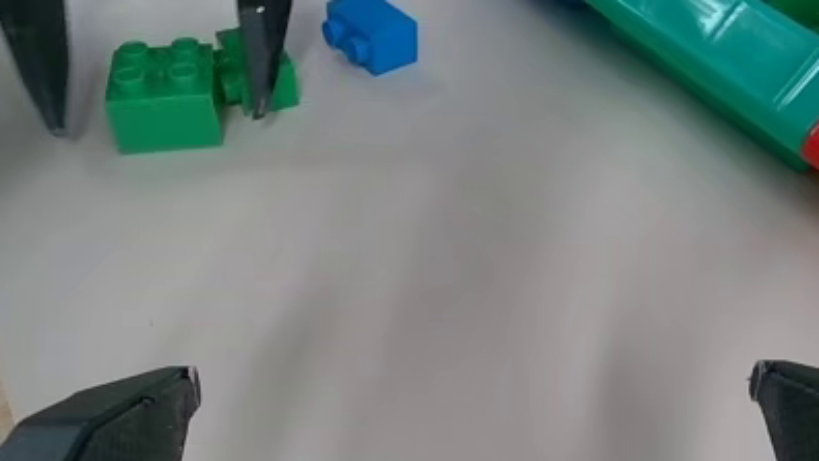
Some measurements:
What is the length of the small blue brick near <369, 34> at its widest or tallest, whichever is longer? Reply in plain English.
1.4 inches or so.

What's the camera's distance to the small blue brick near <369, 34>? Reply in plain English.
Estimated at 10.9 inches.

